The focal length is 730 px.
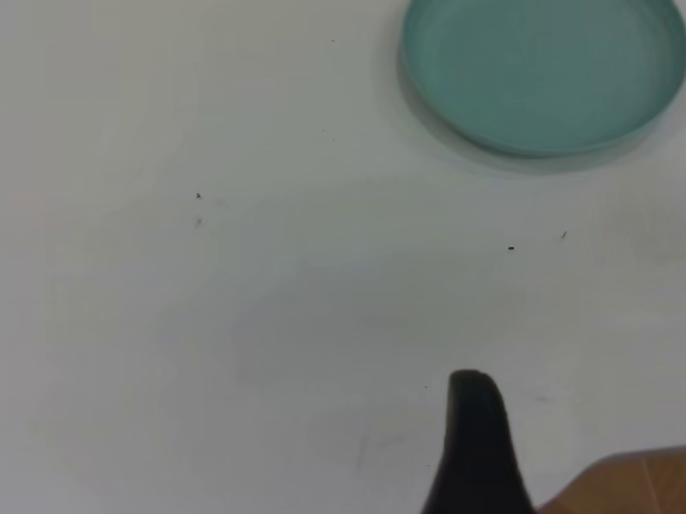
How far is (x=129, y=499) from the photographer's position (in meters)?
0.413

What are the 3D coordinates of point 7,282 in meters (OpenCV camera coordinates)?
(-0.216, 0.016, 0.480)

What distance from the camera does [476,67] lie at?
526 millimetres

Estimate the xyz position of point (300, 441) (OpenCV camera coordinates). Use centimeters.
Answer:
(-2.4, 10.6, 41.9)

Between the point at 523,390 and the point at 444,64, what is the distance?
0.244m

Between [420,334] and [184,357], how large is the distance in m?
0.144

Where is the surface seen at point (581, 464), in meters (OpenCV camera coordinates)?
(0.131, 0.114, 0.402)

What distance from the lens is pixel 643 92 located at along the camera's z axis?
1.651 feet

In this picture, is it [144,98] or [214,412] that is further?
[144,98]

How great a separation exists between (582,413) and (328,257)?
179 millimetres

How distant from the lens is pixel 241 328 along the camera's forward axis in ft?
1.486

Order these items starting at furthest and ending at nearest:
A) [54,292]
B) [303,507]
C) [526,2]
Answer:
[526,2]
[54,292]
[303,507]

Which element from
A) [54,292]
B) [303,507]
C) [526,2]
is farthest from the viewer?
[526,2]

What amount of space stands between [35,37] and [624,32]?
1.453ft

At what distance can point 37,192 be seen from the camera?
0.510 m

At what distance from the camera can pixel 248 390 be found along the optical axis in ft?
1.427

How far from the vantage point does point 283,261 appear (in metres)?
0.471

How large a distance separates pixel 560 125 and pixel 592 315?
0.138 meters

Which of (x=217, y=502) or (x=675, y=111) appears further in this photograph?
(x=675, y=111)

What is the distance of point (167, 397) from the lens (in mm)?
437

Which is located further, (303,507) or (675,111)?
(675,111)

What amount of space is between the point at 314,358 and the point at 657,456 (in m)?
0.201

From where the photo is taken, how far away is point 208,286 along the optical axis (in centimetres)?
46.8
